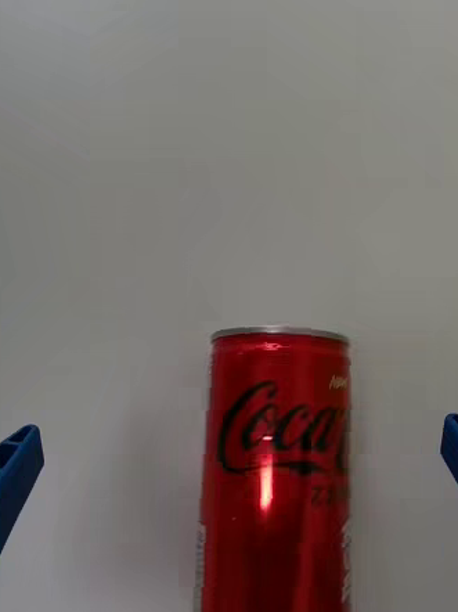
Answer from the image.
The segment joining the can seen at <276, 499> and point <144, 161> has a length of 16 cm.
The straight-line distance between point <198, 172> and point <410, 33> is 14 cm.
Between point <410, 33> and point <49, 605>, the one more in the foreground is point <49, 605>.
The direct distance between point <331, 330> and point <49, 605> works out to 15 cm.
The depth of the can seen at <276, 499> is 17 cm.
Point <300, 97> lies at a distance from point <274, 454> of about 18 cm.
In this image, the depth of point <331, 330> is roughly 24 cm.
